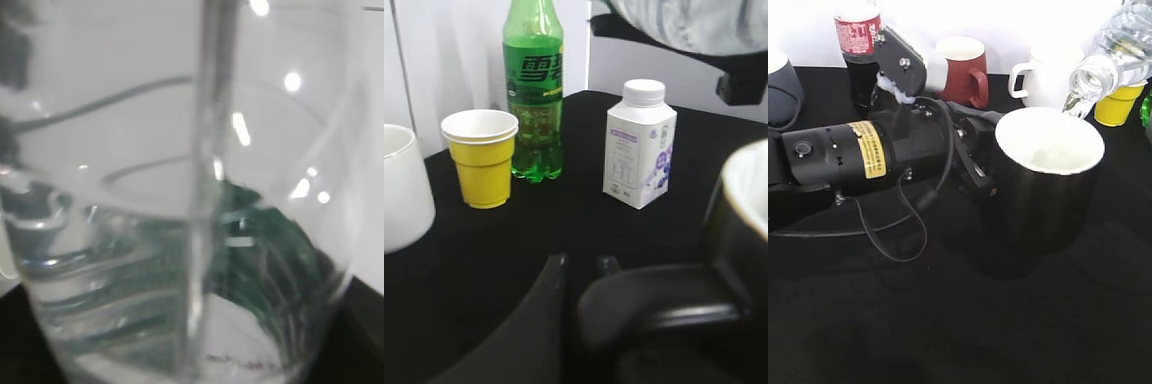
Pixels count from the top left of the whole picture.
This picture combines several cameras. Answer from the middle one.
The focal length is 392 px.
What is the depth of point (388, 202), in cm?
32.0
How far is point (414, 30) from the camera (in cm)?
44.3
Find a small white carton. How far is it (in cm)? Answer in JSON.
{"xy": [638, 144], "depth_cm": 38.0}
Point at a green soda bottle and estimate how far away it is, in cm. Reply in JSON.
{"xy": [533, 89], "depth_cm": 40.0}
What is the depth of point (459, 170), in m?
0.391
